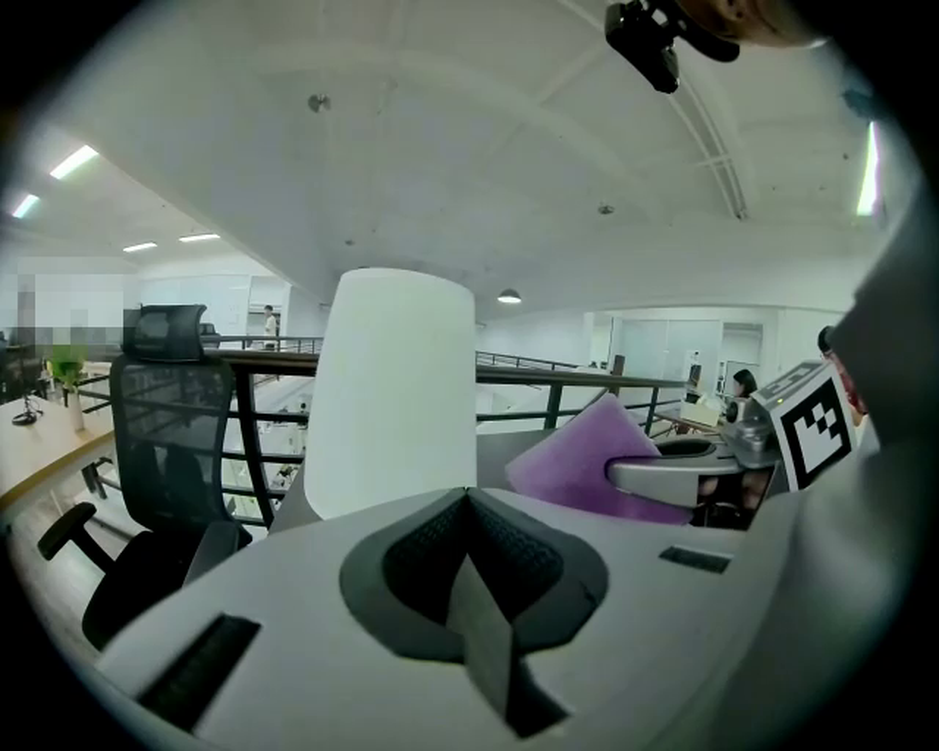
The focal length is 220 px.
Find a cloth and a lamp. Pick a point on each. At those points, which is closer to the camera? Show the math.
Cloth: at (583, 458), depth ≈ 17.5 cm
Lamp: at (395, 389), depth ≈ 13.1 cm
Compare the depths: 13.1 < 17.5
Closer: lamp
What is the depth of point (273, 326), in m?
3.941
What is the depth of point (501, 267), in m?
5.110
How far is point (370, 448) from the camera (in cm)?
12.6
